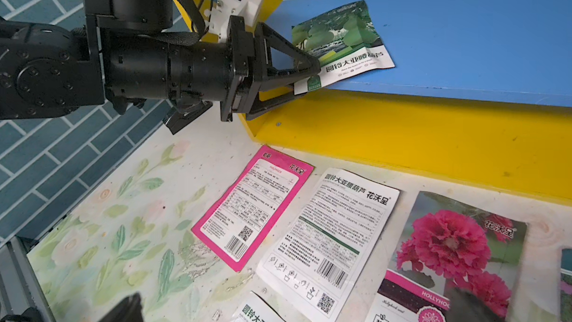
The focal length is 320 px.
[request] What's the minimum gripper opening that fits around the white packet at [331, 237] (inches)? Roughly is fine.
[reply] 4 in
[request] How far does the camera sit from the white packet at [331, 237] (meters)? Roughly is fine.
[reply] 0.40 m
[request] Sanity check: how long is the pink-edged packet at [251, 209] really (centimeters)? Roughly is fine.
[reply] 17 cm
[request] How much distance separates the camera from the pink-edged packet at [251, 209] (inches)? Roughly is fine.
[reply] 18 in
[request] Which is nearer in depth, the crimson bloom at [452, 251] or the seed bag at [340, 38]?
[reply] the crimson bloom
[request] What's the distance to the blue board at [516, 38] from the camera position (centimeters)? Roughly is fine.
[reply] 32 cm
